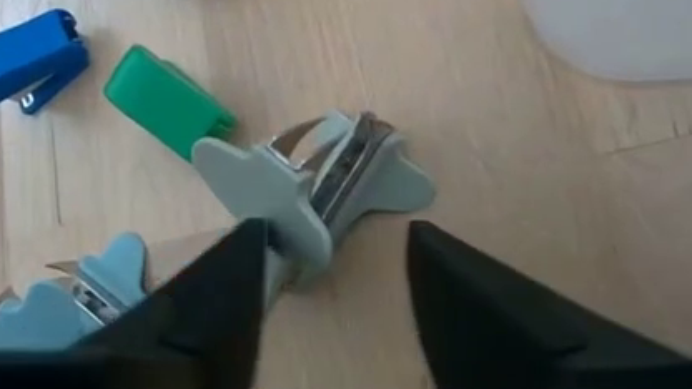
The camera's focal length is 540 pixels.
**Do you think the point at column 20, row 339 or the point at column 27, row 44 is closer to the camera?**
The point at column 20, row 339

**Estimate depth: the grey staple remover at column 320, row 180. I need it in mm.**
126 mm

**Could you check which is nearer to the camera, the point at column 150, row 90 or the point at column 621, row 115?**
The point at column 621, row 115

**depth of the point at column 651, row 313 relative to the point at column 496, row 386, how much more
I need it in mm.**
47 mm

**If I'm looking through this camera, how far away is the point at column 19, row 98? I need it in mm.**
179 mm

